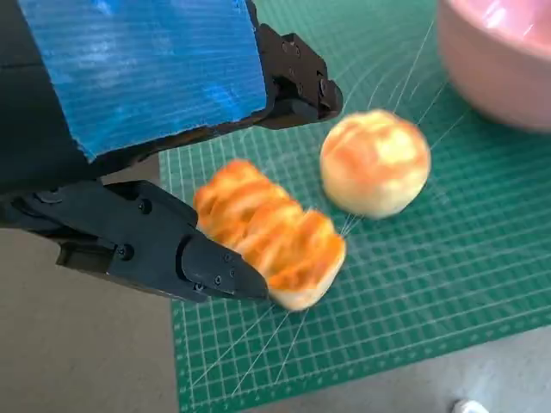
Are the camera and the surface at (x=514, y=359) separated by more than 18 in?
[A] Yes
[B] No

[B]

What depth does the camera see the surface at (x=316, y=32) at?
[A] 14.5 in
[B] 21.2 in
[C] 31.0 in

[A]

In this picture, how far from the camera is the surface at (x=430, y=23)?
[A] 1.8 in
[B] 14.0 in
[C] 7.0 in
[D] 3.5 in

[B]

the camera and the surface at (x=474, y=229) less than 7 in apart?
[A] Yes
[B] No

[B]

